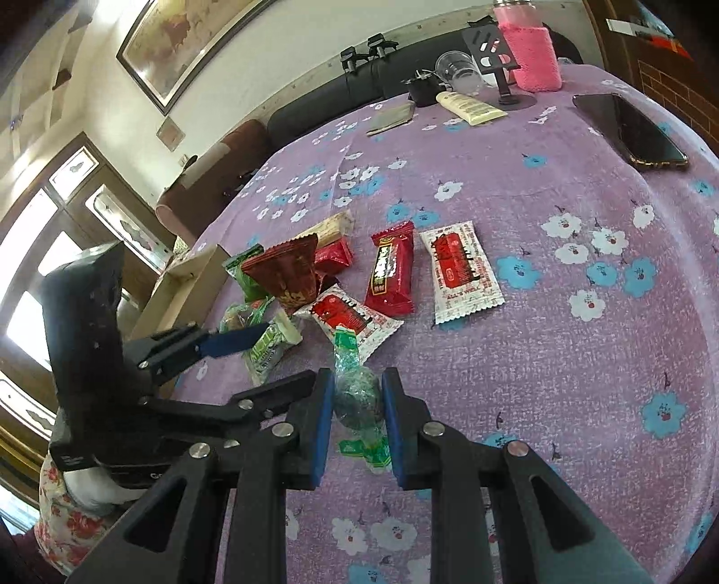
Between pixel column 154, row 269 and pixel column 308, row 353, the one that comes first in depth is pixel column 308, row 353.
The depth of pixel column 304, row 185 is 37.7cm.
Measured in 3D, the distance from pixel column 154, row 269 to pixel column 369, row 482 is 351.4cm.
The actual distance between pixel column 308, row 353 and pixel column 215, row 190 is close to 152.4cm.
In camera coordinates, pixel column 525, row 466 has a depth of 5.5cm.
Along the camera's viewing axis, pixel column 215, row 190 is 131.0cm out.
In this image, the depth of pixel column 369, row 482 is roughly 11.0cm.
